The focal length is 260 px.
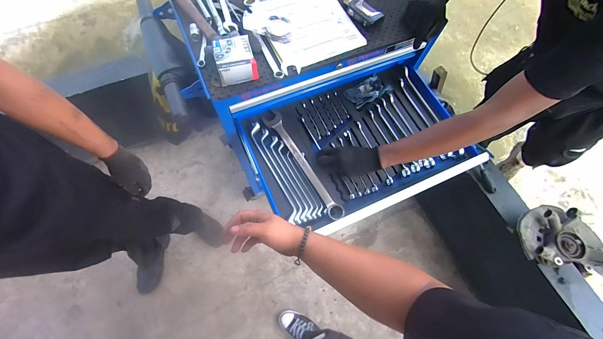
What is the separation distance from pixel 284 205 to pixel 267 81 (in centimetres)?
30.7

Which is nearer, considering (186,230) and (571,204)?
(186,230)

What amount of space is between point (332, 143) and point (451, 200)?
94.7cm

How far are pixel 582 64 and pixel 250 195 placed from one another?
1.23 m

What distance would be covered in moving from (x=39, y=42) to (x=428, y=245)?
3077 millimetres

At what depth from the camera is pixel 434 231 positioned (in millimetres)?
1442

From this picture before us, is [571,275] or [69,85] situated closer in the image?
[571,275]

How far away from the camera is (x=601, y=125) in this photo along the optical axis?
2.572ft

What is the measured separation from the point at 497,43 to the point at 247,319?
276.1 centimetres

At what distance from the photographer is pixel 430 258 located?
1.39 metres

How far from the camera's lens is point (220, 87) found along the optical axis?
0.60 meters

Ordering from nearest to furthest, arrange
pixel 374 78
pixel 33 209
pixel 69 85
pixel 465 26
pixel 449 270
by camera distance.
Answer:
pixel 33 209, pixel 374 78, pixel 69 85, pixel 449 270, pixel 465 26

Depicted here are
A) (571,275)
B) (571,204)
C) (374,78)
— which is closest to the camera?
(374,78)

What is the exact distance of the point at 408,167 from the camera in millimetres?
716

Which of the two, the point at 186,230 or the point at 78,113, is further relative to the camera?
the point at 186,230

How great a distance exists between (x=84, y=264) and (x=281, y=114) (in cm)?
83.4

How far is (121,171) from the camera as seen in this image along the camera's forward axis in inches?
25.76

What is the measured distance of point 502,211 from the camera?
103.9 cm

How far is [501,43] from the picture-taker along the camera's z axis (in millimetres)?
2167

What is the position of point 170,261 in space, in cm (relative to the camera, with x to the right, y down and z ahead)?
(-67.2, 47.4, 132.6)

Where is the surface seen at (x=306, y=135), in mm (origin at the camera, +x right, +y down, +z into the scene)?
(16, -98, 746)

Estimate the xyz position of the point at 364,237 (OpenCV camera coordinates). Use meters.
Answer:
(0.354, 0.385, 1.450)

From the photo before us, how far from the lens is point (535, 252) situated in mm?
881
